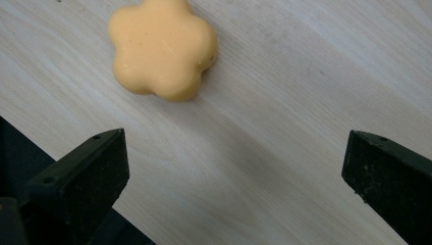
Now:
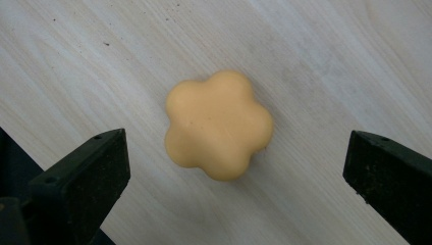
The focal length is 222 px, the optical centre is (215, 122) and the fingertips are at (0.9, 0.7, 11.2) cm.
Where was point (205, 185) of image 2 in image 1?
[169, 120]
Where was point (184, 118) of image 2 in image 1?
[123, 38]
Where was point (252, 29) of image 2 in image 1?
out of view
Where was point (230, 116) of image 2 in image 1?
[165, 28]
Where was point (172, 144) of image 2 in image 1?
[117, 67]
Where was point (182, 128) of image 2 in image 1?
[123, 48]
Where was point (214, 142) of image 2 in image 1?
[154, 56]
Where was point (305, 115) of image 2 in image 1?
[256, 33]
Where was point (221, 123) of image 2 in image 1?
[157, 36]
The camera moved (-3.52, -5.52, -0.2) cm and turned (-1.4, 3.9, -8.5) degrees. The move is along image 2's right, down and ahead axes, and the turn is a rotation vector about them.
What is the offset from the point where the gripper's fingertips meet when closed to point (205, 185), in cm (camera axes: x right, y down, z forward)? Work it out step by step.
Same point in image 1: (169, 120)
Lens distortion: small
Without the rotation = (169, 120) rotated by (1.4, -3.9, 8.5) degrees = (154, 106)
Disparity in y = 106 - 185 = -79 px
Pixels from centre = 106 - 122 = -16 px
Depth = (focal length * move down - pixels from centre * move ahead) / disparity = (222 * (-5.52) - (-16) * (-0.2)) / (-79) = (-1225.44 - 3.2) / (-79) = -1228.64 / (-79) = 15.6 cm
Right of the camera = (x - centre x) * depth / focal length = (205 - 215) * 15.6 / 222 = -0.7 cm
Down from the camera = (y - centre y) * depth / focal length = (185 - 122) * 15.6 / 222 = 4.4 cm
From the fingertips = (right, down, depth) - fingertips = (-0.7, 4.4, 15.6) - (0.9, 0.7, 11.2) = (-1.6, 3.7, 4.4) cm
Would closing now pinch that exact spot? no
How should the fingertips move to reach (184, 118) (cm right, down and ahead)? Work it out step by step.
Same point in image 1: (123, 38)
Lens distortion: small
Without the rotation = (123, 38) rotated by (1.4, -3.9, 8.5) degrees = (118, 15)
Disparity in y = 15 - 118 = -103 px
Pixels from centre = 15 - 122 = -107 px
Depth = (focal length * move down - pixels from centre * move ahead) / disparity = (222 * (-5.52) - (-107) * (-0.2)) / (-103) = (-1225.44 - 21.4) / (-103) = -1246.84 / (-103) = 12.1 cm
Right of the camera = (x - centre x) * depth / focal length = (184 - 215) * 12.1 / 222 = -1.7 cm
Down from the camera = (y - centre y) * depth / focal length = (118 - 122) * 12.1 / 222 = -0.2 cm
From the fingertips = (right, down, depth) - fingertips = (-1.7, -0.2, 12.1) - (0.9, 0.7, 11.2) = (-2.6, -0.9, 0.9) cm
Would closing now pinch that exact spot? maybe
